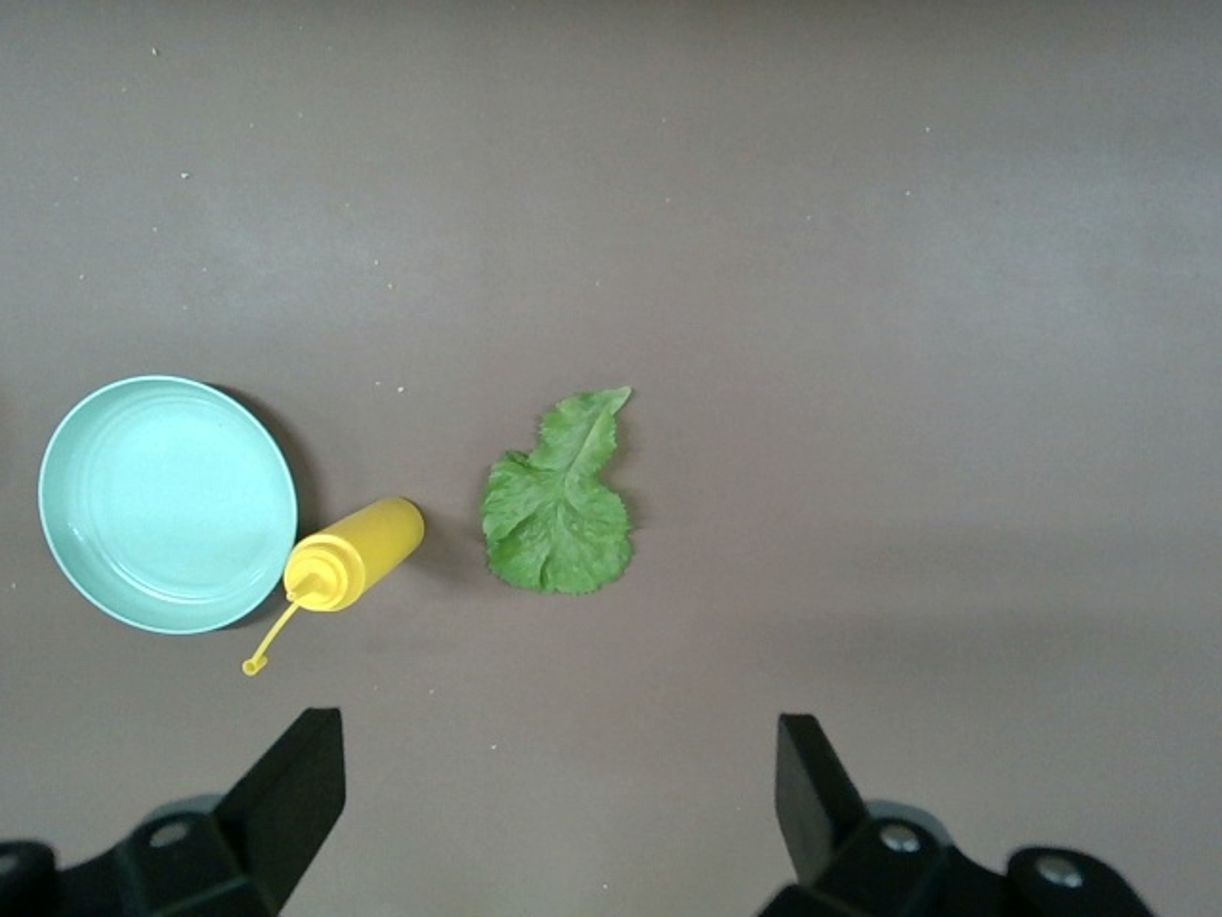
Looking at the green lettuce leaf near [558, 526] and the yellow squeeze bottle near [337, 564], the camera sits closer to the yellow squeeze bottle.
Edge to edge, the mint-green plate near [167, 497] spans 20 centimetres.
Along the camera's viewing axis, the mint-green plate near [167, 497] is 57 centimetres out.
The actual distance between the mint-green plate near [167, 497] and the green lettuce leaf near [558, 526] is close to 31 centimetres.
